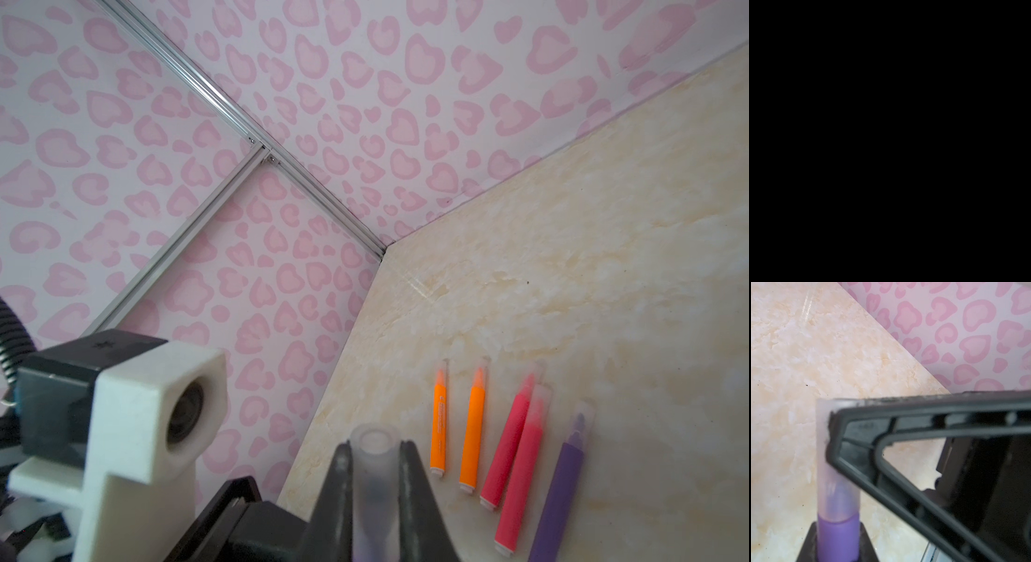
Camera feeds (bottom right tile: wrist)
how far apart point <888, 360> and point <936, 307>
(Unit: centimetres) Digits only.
21.2

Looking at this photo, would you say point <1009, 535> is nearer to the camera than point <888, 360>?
Yes

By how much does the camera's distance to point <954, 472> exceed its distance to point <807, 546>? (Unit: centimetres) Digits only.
3.6

